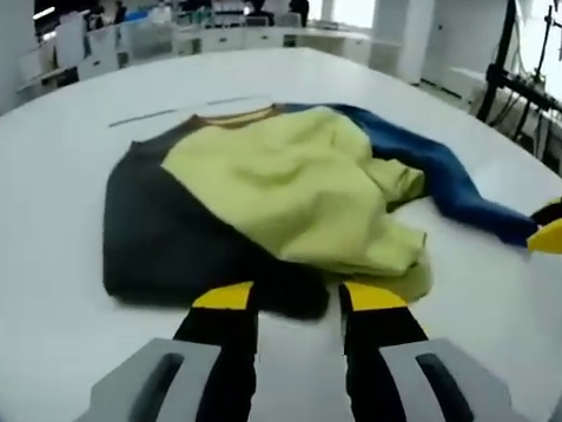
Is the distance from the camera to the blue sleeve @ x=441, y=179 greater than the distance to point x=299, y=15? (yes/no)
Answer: no
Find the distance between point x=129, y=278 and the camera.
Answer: That's 13.7 cm.
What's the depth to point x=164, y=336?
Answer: 12.2 cm from the camera.
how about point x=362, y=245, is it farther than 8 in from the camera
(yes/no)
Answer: no
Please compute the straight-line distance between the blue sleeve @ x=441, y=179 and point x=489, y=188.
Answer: Approximately 11.0 cm.
